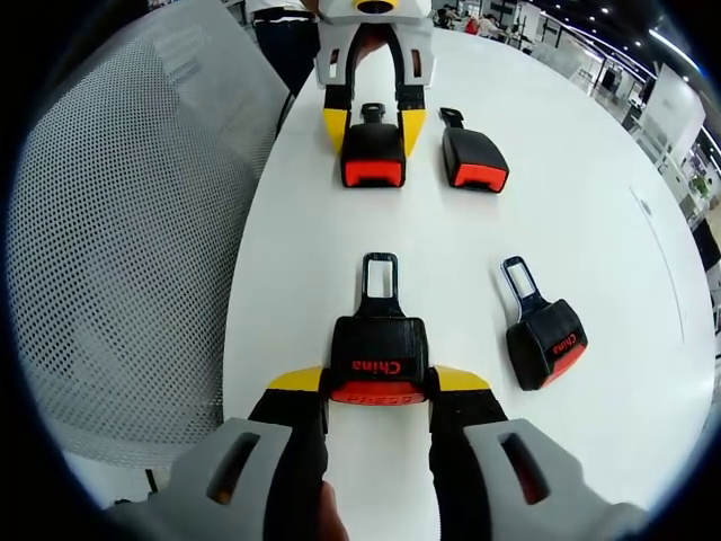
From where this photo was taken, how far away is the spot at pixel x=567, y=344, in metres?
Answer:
0.103 metres.
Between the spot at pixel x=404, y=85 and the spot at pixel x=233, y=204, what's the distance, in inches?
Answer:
7.2 inches.
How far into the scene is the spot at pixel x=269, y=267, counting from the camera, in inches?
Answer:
6.3 inches.
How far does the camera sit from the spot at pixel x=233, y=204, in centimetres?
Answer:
18.5 centimetres.
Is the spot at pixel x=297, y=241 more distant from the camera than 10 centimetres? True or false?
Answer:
True.
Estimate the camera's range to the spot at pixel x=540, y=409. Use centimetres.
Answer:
11.2 centimetres.
